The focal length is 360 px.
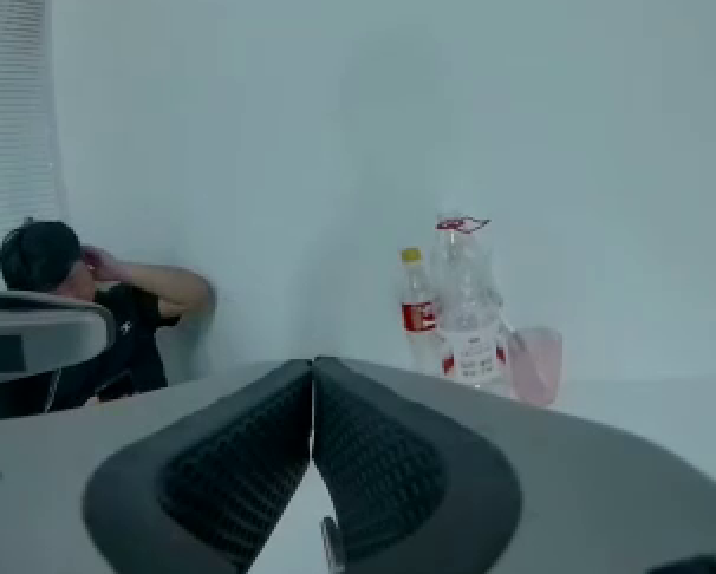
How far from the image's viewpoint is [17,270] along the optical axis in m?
0.621

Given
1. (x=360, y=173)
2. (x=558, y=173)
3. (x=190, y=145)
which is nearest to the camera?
(x=558, y=173)

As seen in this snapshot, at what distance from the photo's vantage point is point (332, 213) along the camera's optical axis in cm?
65.6

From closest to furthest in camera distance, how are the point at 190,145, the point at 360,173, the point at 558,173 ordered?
the point at 558,173
the point at 360,173
the point at 190,145

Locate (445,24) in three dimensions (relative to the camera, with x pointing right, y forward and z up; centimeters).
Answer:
(14.0, 42.3, 37.3)

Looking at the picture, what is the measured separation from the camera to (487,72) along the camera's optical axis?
1.392ft

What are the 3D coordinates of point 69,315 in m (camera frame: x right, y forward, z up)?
(-0.145, 0.153, -0.023)

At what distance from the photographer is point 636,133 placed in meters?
0.364

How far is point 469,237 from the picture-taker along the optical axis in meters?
0.520

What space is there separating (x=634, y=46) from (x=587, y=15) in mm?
72

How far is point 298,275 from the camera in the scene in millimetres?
754

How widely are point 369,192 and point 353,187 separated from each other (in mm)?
36

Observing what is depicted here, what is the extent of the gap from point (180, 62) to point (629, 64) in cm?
98.9

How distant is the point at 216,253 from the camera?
877mm

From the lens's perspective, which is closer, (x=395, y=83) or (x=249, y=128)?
(x=395, y=83)

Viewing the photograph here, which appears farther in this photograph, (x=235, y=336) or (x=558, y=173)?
(x=235, y=336)

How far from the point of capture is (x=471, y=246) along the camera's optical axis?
52.0 cm

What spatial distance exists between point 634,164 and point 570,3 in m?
0.224

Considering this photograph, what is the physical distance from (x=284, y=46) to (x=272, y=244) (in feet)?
1.392

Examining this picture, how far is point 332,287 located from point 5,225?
103.0 centimetres

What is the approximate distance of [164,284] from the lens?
2.937ft

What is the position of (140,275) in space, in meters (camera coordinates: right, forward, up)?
(-0.574, 0.859, 0.007)

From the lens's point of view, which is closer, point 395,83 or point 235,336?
point 395,83
